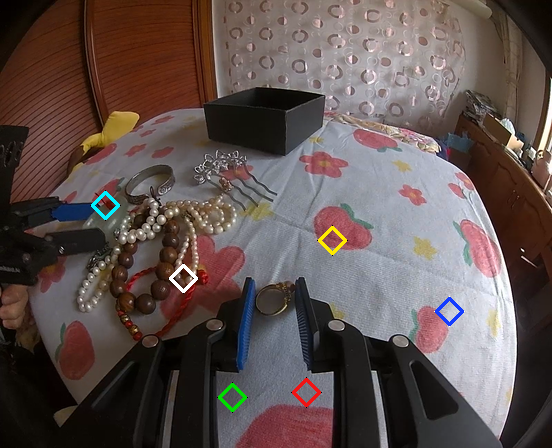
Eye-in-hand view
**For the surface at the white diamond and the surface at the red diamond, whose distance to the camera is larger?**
the surface at the white diamond

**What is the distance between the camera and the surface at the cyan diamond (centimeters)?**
15.8 cm

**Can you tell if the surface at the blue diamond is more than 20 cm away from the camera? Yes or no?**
no

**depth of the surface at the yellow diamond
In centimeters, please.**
15.5 cm

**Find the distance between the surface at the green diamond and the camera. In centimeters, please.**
8.5 cm

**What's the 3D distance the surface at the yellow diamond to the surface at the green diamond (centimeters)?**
12.5 cm

